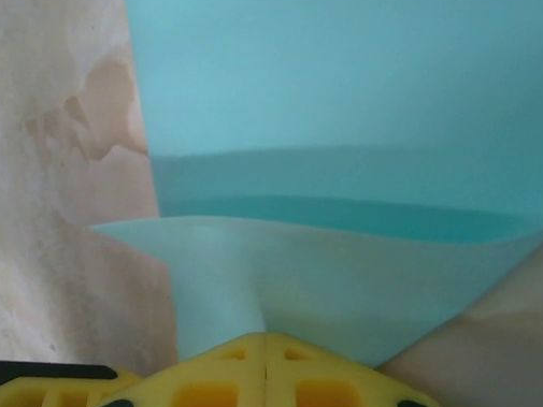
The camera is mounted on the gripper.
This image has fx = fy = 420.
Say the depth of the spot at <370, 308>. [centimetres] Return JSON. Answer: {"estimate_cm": 7}
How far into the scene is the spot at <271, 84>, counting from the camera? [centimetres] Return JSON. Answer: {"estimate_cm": 8}
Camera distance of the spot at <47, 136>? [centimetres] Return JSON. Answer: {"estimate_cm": 15}
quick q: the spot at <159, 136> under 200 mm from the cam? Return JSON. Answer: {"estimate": true}
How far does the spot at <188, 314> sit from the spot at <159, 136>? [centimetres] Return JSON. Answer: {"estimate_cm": 5}
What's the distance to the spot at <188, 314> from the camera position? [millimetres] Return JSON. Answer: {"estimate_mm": 112}
